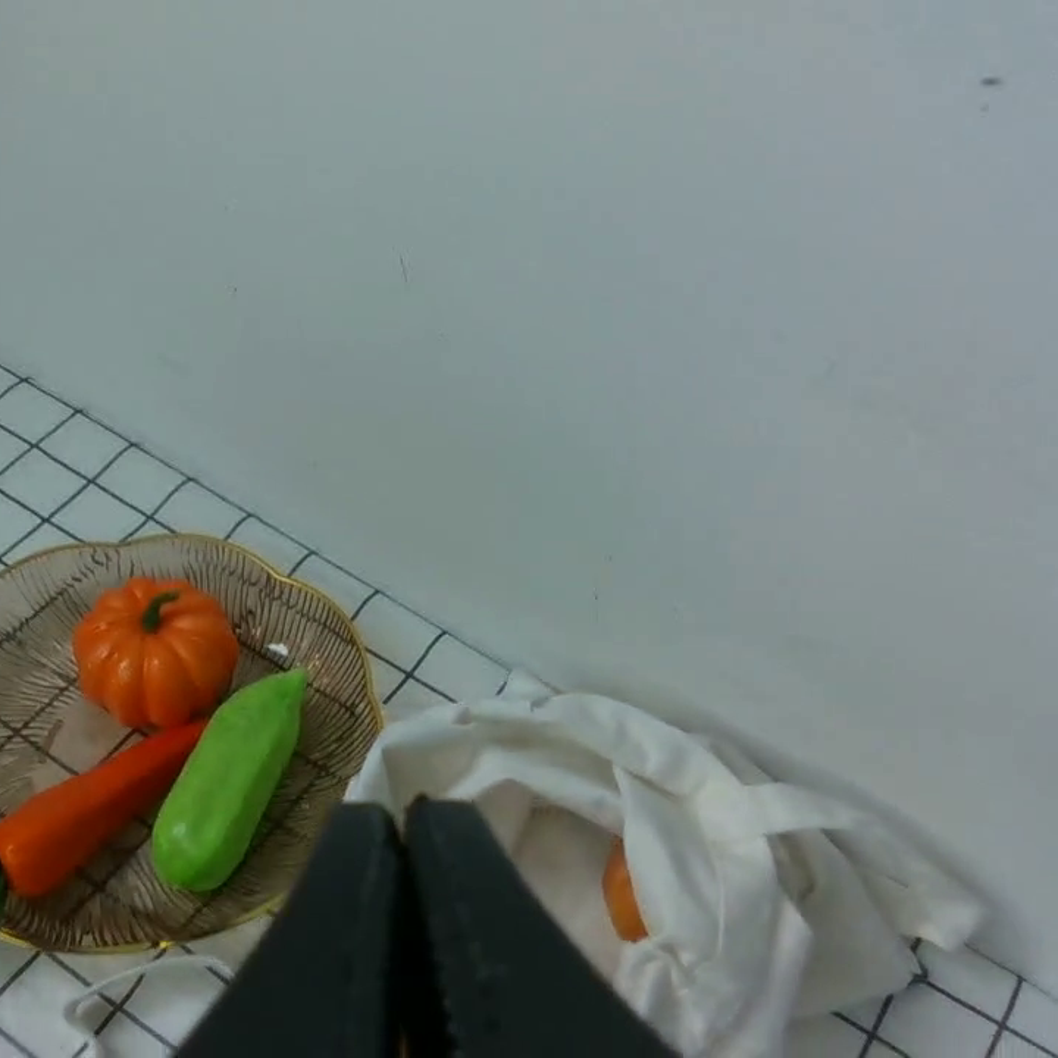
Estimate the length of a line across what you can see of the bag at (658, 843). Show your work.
Actual size ~ 21.0 cm
Endpoints: (475, 702), (863, 1000)
Size in the image = sqrt((863 - 475)**2 + (1000 - 702)**2) = 489 px
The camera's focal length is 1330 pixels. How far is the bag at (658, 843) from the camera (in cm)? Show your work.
Depth = focal length * actual size / size in the image = 1330 * 21.0 / 489 = 57.1 cm
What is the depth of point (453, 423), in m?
0.646
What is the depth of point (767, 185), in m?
0.461
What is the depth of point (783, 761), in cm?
65.0
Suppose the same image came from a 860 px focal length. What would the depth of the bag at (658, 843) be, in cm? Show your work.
Depth = focal length * actual size / size in the image = 860 * 21.0 / 489 = 36.9 cm
